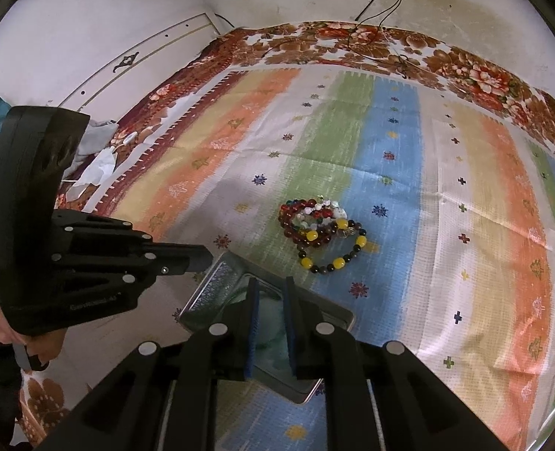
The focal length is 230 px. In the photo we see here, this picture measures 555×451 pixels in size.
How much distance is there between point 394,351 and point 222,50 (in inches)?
45.71

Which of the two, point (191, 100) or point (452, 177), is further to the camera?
point (191, 100)

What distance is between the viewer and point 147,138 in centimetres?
52.2

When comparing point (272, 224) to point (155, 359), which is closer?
point (155, 359)

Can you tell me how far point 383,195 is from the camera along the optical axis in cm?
30.7

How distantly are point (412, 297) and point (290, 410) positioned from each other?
18.6cm

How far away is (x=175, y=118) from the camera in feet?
1.823

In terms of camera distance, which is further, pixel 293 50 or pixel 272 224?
pixel 293 50

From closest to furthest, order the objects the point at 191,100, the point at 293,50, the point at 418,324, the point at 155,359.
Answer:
1. the point at 155,359
2. the point at 418,324
3. the point at 191,100
4. the point at 293,50

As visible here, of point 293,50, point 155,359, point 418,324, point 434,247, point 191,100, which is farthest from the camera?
point 293,50

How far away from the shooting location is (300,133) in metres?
0.407

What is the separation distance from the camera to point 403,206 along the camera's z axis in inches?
11.45

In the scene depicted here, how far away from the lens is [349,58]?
59.4cm

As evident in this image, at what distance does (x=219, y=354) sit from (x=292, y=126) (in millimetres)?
431

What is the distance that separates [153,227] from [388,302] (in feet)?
1.179

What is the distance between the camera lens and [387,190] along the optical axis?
30.9cm

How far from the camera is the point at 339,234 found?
29.1 centimetres

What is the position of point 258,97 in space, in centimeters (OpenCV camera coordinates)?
(-4.6, -32.2, 51.3)

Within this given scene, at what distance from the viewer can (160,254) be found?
13.2cm

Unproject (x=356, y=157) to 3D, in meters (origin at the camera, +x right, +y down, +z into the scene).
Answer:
(0.131, -0.113, 0.353)

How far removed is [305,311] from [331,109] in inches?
18.02

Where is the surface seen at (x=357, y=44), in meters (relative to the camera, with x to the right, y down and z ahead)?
(0.311, -0.699, 0.635)

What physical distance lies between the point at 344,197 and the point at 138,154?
19.71 inches
